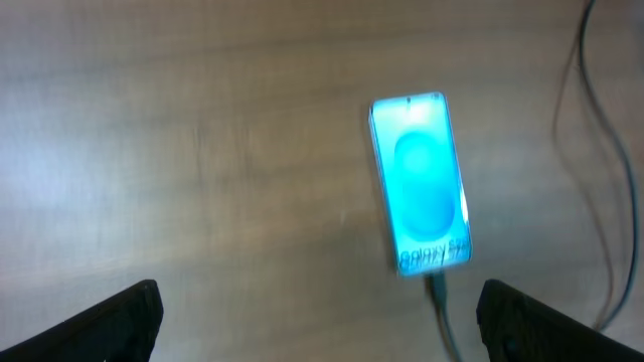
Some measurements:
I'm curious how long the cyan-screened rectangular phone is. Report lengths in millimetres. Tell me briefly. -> Approximately 150 millimeters.
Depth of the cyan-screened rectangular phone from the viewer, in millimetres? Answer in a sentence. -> The camera is 278 millimeters from the cyan-screened rectangular phone.
